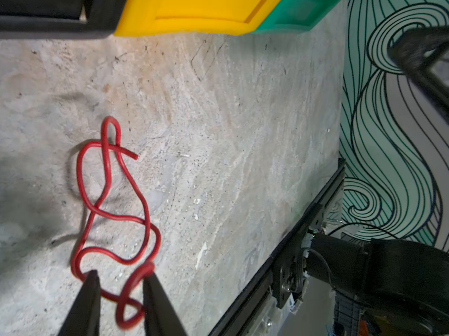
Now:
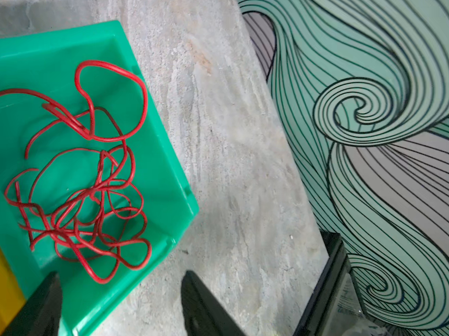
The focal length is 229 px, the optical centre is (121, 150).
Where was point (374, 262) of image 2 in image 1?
[366, 184]
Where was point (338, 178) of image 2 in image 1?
[366, 104]
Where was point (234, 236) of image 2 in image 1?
[306, 93]
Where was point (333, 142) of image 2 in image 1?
[376, 70]
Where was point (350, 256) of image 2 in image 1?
[347, 180]
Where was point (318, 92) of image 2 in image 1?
[385, 15]
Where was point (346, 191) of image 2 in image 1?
[368, 117]
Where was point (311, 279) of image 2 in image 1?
[327, 174]
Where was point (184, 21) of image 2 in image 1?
out of view
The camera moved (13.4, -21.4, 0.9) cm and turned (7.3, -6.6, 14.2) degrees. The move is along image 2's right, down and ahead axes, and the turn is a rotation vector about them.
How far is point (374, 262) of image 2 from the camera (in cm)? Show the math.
In image 1: (366, 184)
Lens distortion: small, but non-square pixels can throw off triangulation
Depth by eye ≈ 43.8 cm
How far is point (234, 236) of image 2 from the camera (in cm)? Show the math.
In image 1: (306, 93)
Lens distortion: small, but non-square pixels can throw off triangulation
Depth by eye ≈ 30.4 cm
